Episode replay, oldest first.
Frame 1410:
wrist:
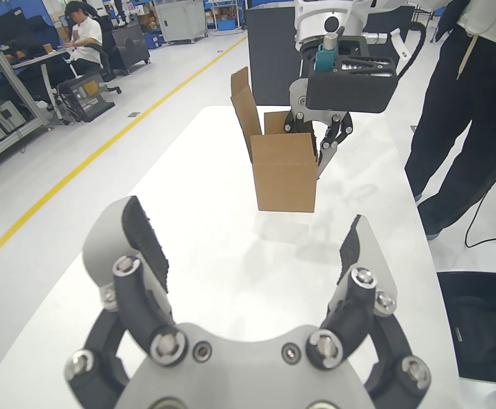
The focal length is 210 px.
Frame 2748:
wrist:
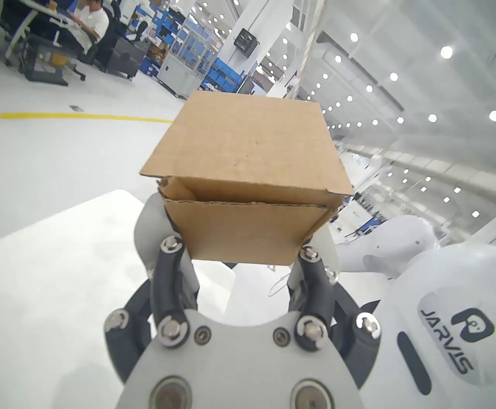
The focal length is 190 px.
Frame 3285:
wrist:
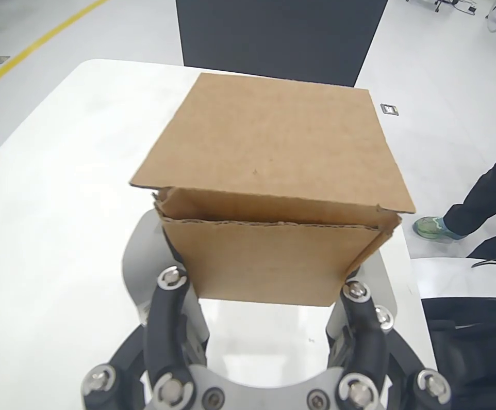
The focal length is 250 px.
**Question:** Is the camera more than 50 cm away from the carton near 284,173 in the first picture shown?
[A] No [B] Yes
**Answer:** [A]

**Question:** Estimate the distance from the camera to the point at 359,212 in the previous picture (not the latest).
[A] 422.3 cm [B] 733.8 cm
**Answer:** [B]

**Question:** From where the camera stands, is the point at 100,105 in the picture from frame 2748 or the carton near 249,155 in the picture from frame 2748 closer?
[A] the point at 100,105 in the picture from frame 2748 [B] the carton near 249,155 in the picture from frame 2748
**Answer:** [B]

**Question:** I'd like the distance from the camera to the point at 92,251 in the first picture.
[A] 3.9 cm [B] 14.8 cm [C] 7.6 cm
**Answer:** [C]

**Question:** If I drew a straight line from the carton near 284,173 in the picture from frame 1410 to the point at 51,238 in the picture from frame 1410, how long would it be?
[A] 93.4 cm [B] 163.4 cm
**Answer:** [B]

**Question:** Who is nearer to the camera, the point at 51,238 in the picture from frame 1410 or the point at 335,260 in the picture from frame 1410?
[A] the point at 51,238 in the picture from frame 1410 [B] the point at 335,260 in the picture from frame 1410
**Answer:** [B]

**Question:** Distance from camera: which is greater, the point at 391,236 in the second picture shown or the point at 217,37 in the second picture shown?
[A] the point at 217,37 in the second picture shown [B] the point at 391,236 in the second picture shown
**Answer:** [A]

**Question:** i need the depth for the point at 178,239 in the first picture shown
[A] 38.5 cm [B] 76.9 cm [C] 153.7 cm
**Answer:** [A]

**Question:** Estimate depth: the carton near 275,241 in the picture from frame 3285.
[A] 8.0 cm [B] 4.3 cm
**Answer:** [A]

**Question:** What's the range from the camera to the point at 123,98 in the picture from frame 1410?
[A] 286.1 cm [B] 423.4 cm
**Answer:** [A]

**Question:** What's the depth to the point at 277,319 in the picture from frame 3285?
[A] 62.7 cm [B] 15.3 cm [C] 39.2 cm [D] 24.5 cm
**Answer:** [D]

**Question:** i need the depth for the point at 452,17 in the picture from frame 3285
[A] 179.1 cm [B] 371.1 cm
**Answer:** [B]

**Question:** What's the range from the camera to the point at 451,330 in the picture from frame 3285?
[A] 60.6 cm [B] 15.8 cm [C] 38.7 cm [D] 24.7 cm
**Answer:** [A]

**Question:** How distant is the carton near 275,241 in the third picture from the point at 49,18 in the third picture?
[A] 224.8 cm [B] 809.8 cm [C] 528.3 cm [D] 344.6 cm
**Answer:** [D]

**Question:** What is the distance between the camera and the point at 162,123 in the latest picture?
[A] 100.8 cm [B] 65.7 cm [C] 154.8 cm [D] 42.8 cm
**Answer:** [D]

